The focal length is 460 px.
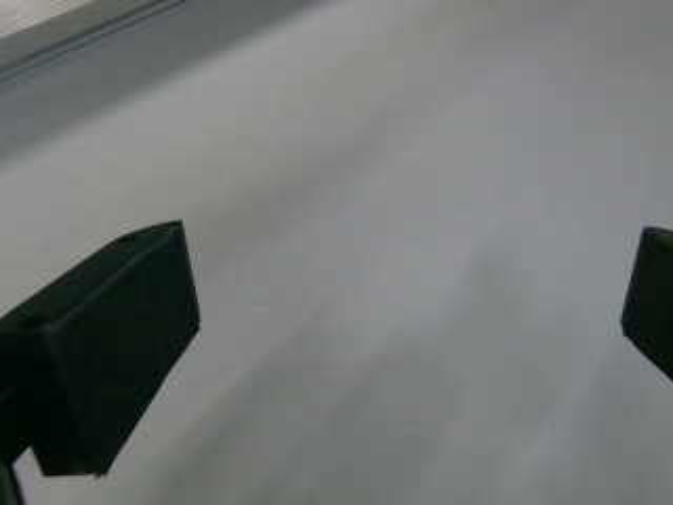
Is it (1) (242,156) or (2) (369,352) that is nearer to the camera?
(2) (369,352)

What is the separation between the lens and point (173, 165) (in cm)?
16.8

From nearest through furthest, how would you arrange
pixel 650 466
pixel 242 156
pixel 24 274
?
pixel 650 466, pixel 24 274, pixel 242 156

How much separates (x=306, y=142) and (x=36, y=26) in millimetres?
114

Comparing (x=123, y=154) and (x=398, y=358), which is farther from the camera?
(x=123, y=154)

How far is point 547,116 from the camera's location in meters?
0.18

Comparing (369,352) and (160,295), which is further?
(369,352)

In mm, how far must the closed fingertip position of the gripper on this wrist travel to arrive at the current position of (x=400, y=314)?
31

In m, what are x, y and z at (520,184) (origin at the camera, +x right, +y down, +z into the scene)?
(0.068, -0.025, 0.163)

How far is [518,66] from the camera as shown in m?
0.20

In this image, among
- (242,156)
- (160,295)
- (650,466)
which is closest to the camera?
(160,295)

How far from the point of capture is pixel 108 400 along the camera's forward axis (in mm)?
70

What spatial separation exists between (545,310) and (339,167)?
8.6cm

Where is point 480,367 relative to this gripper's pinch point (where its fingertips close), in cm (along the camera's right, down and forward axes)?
(2.1, 3.1, 1.7)

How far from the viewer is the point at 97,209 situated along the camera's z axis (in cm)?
15.8

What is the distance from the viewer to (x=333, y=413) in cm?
12.2

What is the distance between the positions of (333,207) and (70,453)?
0.11m

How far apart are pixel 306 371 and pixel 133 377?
0.193ft

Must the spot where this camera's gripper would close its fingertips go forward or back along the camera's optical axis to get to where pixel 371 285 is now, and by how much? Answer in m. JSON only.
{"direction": "forward", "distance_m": 0.032}

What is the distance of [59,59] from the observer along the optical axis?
0.20 meters

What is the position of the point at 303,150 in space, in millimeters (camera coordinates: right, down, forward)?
(-12, -38, 172)

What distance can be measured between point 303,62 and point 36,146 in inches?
4.17

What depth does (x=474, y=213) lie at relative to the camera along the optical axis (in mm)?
156

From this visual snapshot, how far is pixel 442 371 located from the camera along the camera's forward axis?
12.7cm

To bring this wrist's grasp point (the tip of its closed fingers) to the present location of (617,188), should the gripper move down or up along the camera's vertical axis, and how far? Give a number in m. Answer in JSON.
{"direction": "up", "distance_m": 0.026}

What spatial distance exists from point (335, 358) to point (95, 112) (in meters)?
0.13

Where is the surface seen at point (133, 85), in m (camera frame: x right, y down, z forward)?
(-0.080, -0.067, 0.190)
